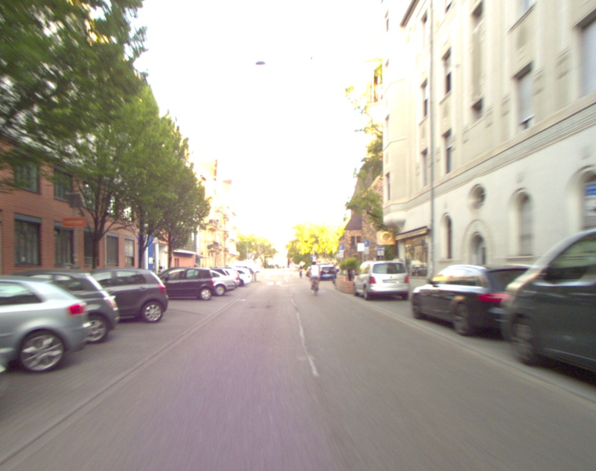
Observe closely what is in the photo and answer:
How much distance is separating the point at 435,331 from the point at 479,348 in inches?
79.8

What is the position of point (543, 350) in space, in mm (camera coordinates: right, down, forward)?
(3082, 1501, 5861)

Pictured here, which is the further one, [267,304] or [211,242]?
[211,242]

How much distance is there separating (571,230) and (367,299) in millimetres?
7716

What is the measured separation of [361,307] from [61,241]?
19455mm

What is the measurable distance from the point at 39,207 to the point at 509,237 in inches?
832

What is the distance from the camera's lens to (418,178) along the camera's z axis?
82.4 ft

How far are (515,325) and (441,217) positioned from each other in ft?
50.1

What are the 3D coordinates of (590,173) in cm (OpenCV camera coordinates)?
(697, -143, 1171)

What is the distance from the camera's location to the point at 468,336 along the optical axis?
8804 millimetres

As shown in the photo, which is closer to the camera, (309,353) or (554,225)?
(309,353)

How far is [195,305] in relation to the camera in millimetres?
17621

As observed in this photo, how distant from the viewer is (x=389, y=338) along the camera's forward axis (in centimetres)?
950

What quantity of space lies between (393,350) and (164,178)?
16.1 meters

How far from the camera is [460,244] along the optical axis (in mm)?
19183

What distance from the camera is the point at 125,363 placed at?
709 centimetres

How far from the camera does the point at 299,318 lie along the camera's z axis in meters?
13.2

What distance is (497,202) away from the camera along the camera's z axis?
53.0 feet

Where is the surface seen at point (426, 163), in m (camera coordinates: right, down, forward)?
(6.63, -3.72, 24.65)

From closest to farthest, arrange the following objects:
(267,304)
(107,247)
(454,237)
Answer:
(267,304) < (454,237) < (107,247)

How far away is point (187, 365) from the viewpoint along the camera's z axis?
7106 mm

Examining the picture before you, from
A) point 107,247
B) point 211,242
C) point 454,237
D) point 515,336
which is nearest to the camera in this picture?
point 515,336

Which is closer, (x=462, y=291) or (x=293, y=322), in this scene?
(x=462, y=291)
